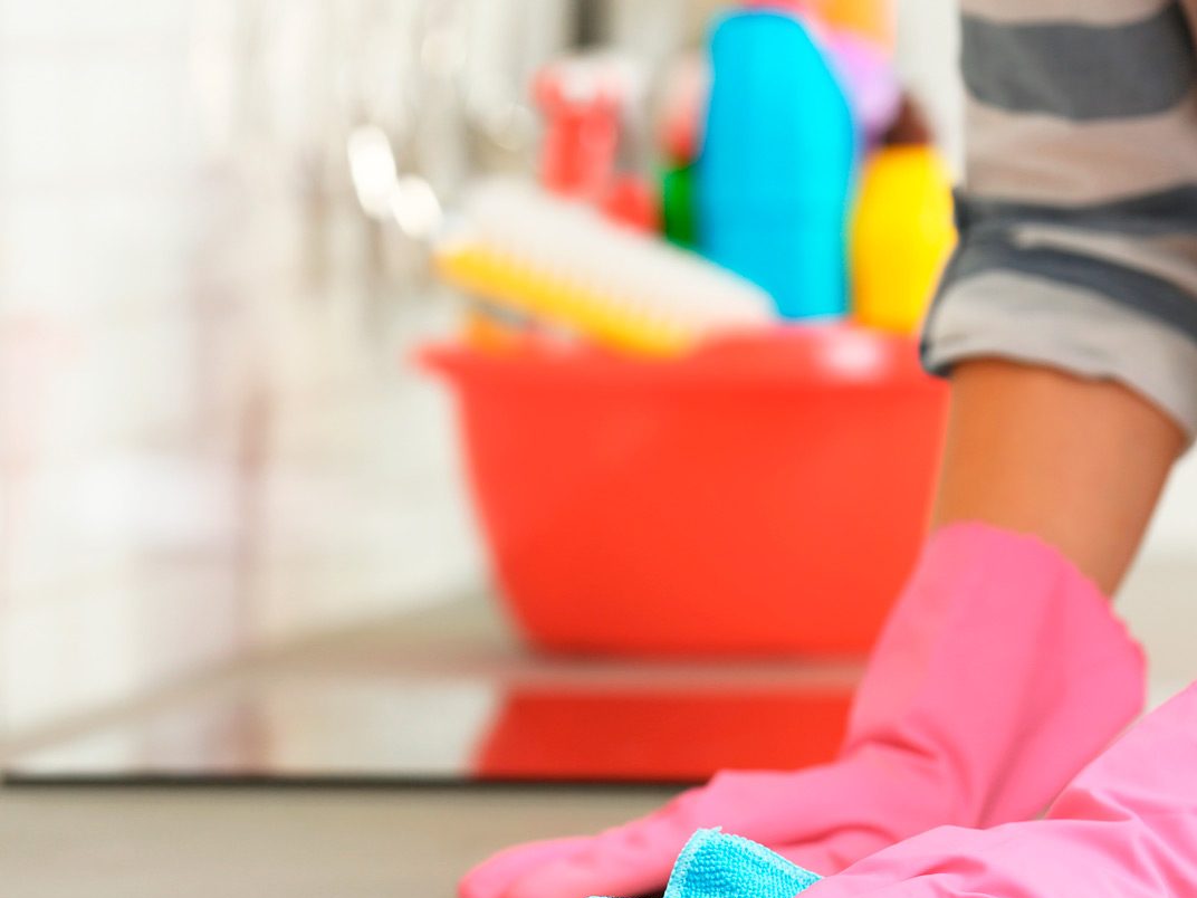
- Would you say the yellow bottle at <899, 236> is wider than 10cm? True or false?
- false
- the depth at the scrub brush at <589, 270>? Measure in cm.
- about 217.5cm
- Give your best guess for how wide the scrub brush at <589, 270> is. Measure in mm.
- about 69mm
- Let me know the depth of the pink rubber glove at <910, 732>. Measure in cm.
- about 150.5cm
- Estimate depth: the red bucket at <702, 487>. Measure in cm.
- about 221.3cm
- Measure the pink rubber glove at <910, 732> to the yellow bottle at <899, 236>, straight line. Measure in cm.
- about 83.1cm
